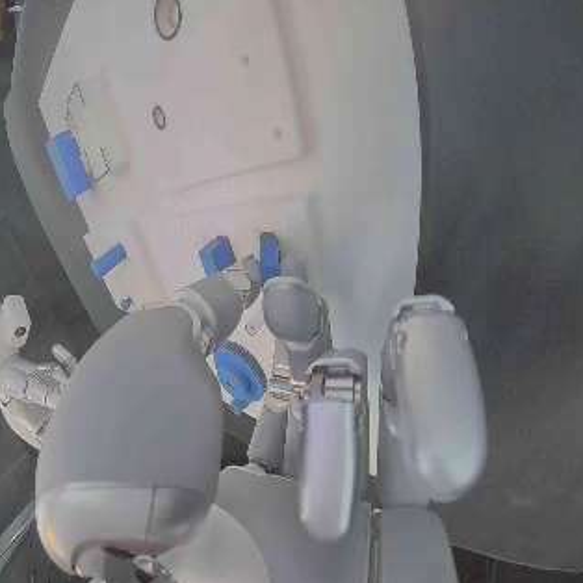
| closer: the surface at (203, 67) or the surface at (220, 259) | The surface at (203, 67) |
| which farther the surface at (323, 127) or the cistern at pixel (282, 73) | No cistern visible |
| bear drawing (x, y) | Not in the image |
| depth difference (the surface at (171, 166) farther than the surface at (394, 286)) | 2.2 centimetres |
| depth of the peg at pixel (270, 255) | 13.3 centimetres |
